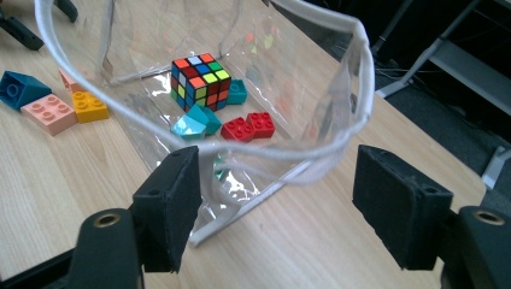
Quick check: width of the colour-tiled cube near <201, 78>?
A. 0.117 m
B. 0.080 m
Answer: B
How far is the colour-tiled cube near <201, 78> from me, looking through this camera?
A. 0.504 m
B. 0.320 m
C. 0.795 m
Answer: B
